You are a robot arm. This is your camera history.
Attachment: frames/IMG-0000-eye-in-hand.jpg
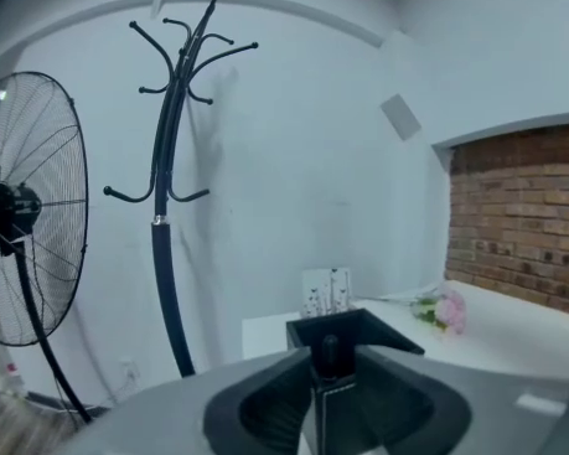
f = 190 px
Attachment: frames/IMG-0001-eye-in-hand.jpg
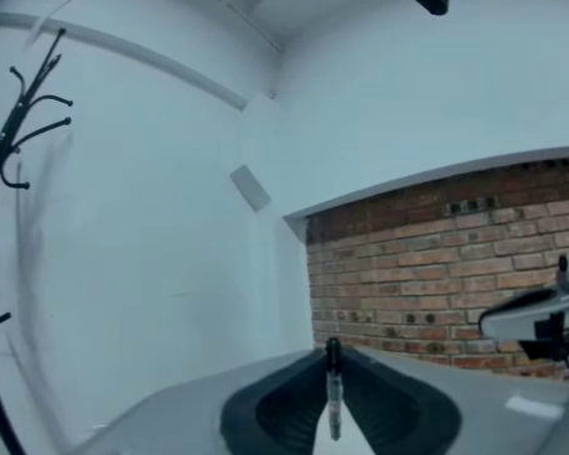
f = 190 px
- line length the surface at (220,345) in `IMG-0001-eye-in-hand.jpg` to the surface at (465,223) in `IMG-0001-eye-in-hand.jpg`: 106.1 centimetres
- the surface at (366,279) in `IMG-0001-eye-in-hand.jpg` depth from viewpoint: 70.0 centimetres
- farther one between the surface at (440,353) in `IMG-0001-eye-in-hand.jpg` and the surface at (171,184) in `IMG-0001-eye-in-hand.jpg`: The surface at (171,184) in `IMG-0001-eye-in-hand.jpg`
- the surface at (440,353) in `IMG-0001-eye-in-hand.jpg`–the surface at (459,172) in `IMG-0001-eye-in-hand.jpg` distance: 65.8 centimetres
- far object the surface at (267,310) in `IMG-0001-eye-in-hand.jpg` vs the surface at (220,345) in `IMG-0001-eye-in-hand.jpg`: The surface at (267,310) in `IMG-0001-eye-in-hand.jpg`
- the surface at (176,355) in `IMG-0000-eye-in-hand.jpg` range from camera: 44.1 centimetres
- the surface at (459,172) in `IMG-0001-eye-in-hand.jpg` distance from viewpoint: 45.9 centimetres
